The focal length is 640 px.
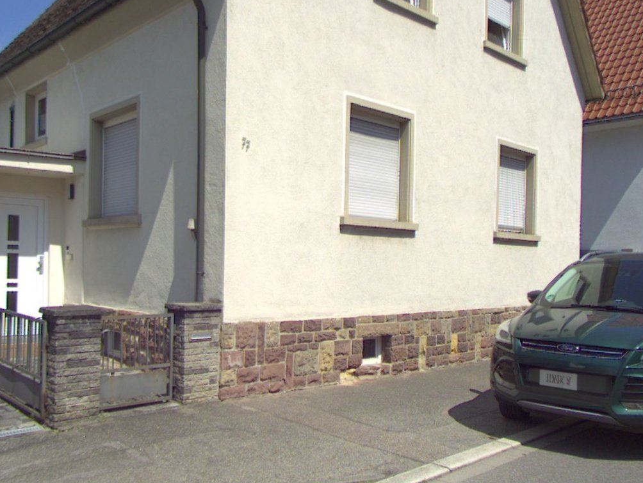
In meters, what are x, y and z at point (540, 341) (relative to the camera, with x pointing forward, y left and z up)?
(5.75, -1.89, -0.84)

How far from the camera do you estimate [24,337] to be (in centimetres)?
556

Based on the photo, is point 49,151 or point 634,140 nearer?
point 49,151

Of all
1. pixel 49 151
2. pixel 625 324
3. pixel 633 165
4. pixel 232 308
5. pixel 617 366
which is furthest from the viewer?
pixel 633 165

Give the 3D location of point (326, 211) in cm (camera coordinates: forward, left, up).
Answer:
(758, -5, 34)

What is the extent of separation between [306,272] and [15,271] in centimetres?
439

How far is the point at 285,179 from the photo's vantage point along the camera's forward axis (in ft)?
23.2

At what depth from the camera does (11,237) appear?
8.66 m

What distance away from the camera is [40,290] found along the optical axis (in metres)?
8.92

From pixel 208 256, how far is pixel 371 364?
108 inches

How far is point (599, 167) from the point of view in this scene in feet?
54.4

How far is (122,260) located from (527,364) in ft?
16.2

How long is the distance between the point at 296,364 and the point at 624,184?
12.0 m

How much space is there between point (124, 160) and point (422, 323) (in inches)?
179

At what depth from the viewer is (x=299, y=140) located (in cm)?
722

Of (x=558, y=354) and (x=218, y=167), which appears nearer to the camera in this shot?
(x=558, y=354)

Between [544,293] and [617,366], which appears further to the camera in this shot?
[544,293]

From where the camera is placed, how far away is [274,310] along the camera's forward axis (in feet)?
22.7

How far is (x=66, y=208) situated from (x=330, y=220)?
13.7 feet

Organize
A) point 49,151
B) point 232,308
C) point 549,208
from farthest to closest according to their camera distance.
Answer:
point 549,208, point 49,151, point 232,308

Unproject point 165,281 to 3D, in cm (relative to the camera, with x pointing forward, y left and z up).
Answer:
(723, 181, -45)

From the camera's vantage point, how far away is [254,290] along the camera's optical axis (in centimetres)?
673

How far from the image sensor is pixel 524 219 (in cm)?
1140
